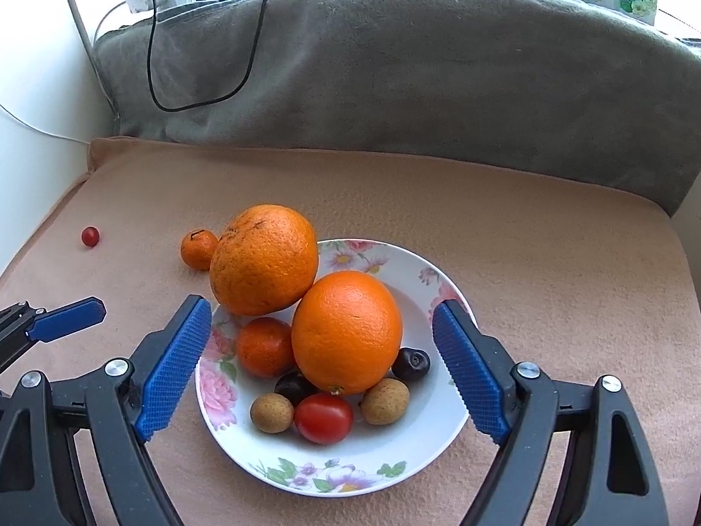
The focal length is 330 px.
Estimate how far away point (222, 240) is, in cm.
19.7
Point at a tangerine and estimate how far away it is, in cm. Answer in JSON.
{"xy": [348, 323], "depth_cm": 16.1}
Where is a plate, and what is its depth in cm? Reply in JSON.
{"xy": [374, 458], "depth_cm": 14.0}
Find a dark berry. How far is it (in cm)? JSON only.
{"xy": [410, 366], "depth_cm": 17.2}
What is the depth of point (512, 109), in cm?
24.6
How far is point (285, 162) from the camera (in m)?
0.370
